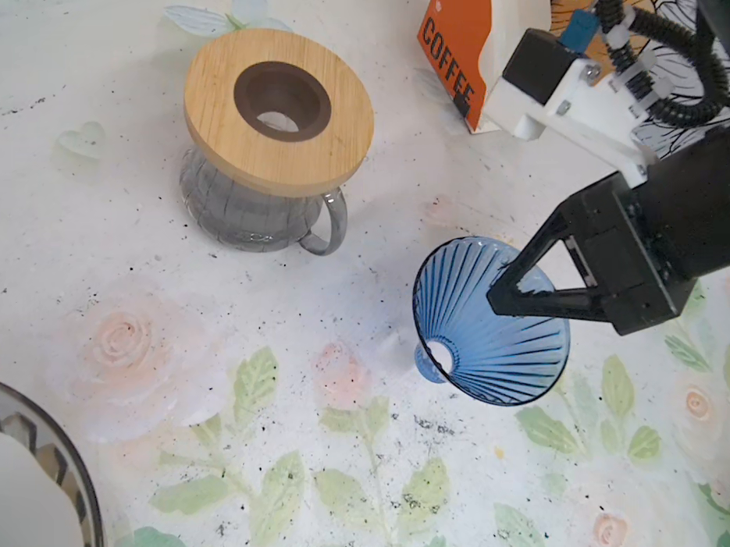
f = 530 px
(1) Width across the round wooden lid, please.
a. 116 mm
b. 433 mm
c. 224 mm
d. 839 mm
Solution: a. 116 mm
